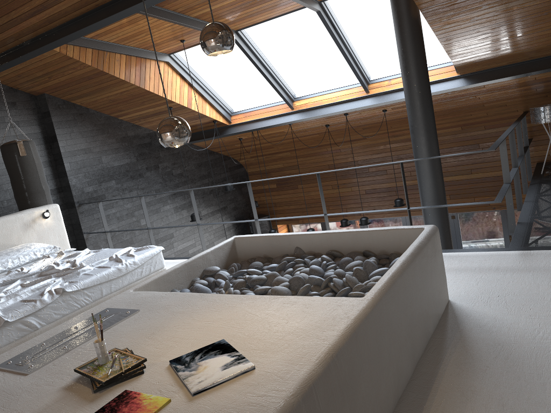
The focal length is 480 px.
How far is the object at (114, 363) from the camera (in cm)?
208.7
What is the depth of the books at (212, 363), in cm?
197.3
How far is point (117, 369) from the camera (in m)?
2.093
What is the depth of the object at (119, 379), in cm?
210.4
